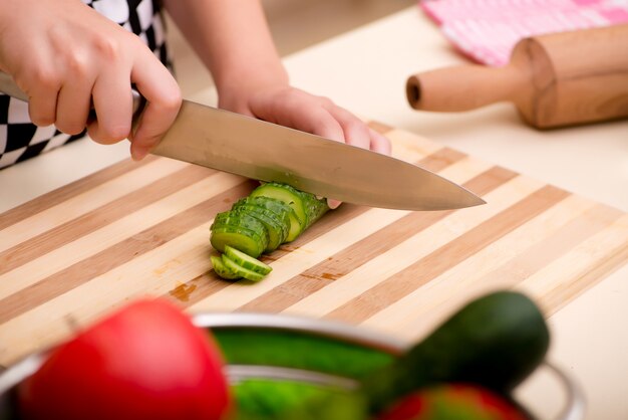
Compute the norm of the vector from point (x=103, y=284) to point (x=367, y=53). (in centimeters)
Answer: 42.1
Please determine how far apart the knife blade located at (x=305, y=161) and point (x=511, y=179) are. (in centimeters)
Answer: 16.3
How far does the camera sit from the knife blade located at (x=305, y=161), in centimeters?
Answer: 86.5
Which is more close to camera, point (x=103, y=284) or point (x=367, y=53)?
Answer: point (x=103, y=284)
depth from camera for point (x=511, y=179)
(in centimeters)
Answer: 93.7
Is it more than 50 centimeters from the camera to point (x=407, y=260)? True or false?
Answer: True.
